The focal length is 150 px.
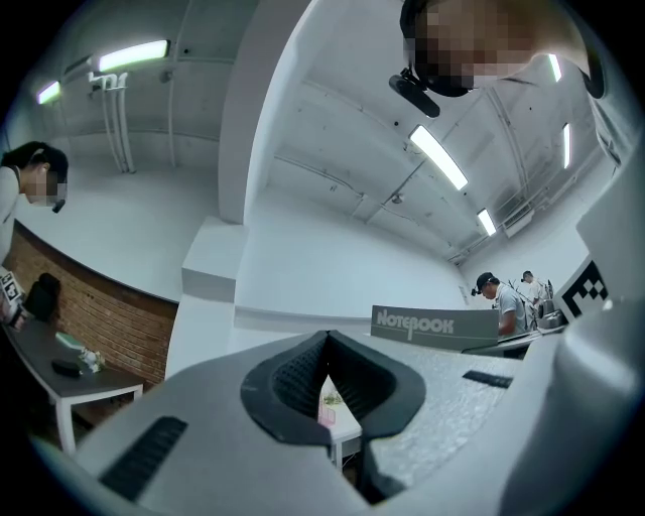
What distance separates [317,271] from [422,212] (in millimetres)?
2606

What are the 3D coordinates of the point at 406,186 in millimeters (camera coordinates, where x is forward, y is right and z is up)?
(2289, 1408, 1202)

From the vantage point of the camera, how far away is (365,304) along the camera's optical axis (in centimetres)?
166.4

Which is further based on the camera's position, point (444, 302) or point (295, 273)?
point (444, 302)

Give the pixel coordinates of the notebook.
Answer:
[434,325]

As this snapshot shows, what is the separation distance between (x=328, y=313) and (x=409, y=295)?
4.830ft

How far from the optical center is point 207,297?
973 mm

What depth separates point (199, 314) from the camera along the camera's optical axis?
0.885 meters

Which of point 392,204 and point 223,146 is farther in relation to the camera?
point 392,204

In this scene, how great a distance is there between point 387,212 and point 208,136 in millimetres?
2917

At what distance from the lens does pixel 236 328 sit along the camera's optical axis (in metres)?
1.113

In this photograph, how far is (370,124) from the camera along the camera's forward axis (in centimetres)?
154.7

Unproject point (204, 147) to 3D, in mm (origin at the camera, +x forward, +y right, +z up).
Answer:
(1420, -1571, 1433)

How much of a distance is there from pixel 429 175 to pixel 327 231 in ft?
6.448

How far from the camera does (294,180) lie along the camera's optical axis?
201.7 cm

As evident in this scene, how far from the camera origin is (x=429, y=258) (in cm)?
328.2

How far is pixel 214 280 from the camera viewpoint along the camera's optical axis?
96.3cm
